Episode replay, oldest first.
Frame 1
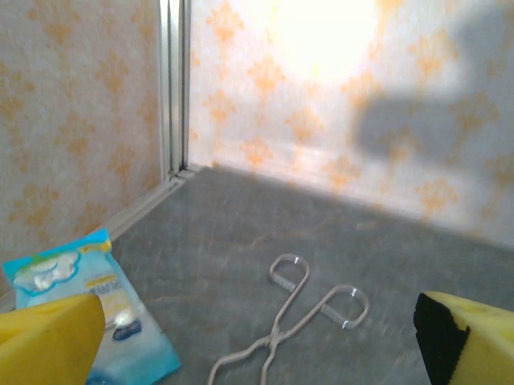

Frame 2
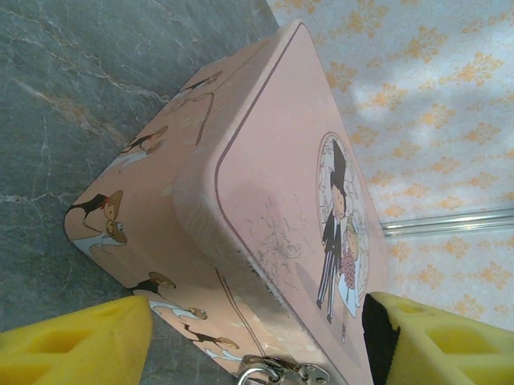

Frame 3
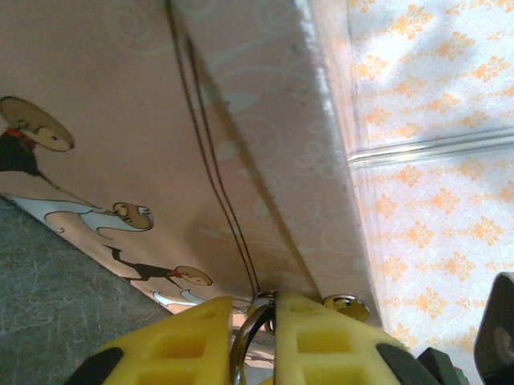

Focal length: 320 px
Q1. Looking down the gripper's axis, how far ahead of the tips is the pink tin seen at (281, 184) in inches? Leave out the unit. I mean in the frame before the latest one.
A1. 2.2

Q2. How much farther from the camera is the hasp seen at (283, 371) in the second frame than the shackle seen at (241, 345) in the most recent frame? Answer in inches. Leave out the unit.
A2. 3.3

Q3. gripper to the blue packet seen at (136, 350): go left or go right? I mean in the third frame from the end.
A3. left

